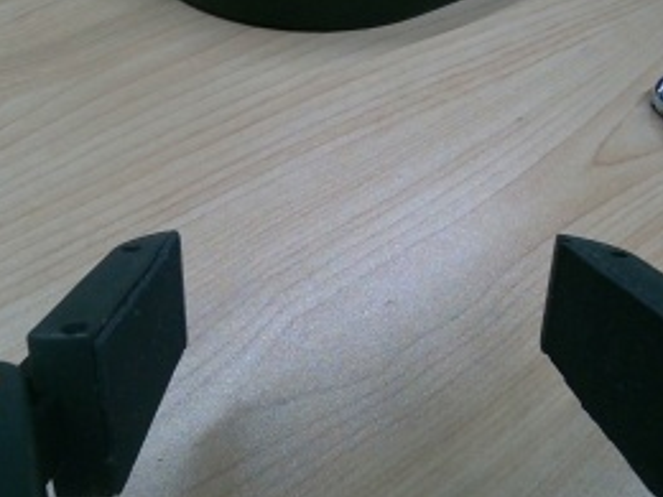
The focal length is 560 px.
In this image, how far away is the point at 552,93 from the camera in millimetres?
192

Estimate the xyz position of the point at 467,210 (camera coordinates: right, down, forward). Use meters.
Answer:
(0.038, -0.011, 0.158)

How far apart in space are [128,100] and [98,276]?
0.118 meters

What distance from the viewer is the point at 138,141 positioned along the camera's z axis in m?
0.168

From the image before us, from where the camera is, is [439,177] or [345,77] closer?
[439,177]

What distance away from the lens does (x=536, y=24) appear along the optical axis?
0.218m

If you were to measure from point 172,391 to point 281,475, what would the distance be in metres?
0.030

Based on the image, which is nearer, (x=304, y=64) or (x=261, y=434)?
(x=261, y=434)

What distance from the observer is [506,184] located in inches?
6.47

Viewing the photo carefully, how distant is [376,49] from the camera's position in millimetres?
203

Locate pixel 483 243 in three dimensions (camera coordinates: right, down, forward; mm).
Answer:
(41, -1, 151)

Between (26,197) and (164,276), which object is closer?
(164,276)

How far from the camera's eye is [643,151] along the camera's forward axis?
17.6 cm

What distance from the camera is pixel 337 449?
0.379ft

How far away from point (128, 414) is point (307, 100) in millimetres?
133

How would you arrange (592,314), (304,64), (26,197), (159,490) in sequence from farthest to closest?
1. (304,64)
2. (26,197)
3. (159,490)
4. (592,314)

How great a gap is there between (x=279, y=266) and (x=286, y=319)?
1.6 cm

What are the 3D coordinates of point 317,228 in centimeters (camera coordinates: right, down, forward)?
(-0.4, -0.6, 15.1)

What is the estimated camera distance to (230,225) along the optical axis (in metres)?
0.150

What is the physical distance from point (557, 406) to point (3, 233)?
0.144 metres

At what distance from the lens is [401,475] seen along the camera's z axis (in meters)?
0.113

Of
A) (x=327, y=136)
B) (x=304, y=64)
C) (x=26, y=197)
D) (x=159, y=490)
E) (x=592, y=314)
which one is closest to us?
(x=592, y=314)
